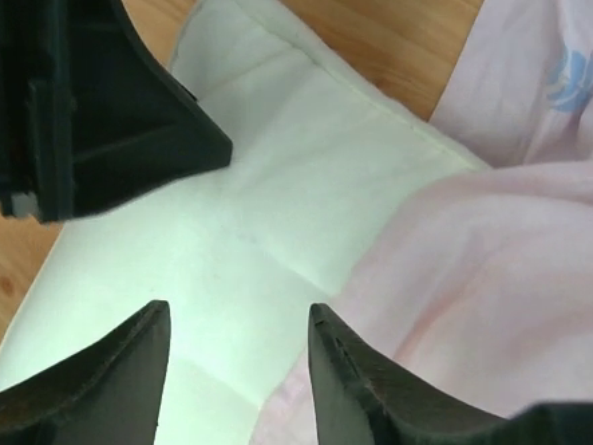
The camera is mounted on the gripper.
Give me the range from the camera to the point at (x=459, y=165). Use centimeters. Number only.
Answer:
22.6
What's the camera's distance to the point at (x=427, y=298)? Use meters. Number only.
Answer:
0.215
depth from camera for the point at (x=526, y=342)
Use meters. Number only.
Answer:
0.202
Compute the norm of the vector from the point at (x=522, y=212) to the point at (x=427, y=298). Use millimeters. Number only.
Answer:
49
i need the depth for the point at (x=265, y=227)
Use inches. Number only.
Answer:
9.2
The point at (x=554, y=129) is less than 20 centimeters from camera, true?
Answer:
no
